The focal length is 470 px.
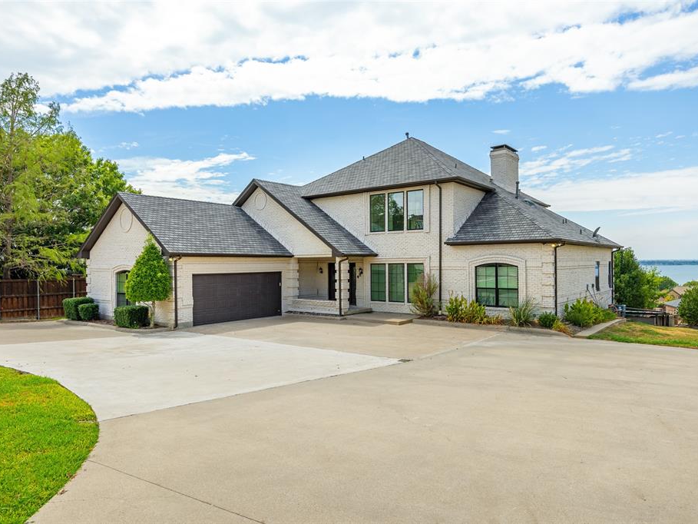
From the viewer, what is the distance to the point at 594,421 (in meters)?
6.41

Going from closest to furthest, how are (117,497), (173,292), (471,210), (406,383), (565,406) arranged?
(117,497), (565,406), (406,383), (173,292), (471,210)

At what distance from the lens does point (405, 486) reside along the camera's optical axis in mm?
4524

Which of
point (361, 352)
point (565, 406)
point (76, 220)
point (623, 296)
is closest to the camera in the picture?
point (565, 406)

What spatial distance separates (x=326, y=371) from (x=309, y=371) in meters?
0.35

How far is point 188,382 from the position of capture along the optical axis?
905 cm

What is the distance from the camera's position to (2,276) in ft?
78.6

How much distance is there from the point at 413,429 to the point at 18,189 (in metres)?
23.6

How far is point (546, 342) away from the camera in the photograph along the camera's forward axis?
13779 mm

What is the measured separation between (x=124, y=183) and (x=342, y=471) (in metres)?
36.0

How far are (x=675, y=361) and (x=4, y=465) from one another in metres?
12.8

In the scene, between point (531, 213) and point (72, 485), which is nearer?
point (72, 485)

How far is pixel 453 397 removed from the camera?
7.71 metres

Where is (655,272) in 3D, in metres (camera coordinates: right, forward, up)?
(24.16, 36.78, -0.81)

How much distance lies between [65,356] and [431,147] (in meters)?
17.8

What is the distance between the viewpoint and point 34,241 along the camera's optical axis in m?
23.5

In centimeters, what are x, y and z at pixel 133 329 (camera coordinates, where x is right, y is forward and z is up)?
(-753, 1678, -236)

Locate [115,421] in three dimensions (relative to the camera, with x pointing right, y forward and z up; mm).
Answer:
(-3229, 6633, -2207)

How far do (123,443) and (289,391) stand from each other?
302 centimetres

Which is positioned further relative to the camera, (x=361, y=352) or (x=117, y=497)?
(x=361, y=352)

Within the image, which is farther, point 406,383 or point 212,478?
point 406,383

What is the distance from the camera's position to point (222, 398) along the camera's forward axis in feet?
25.8

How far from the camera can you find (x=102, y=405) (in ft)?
24.5
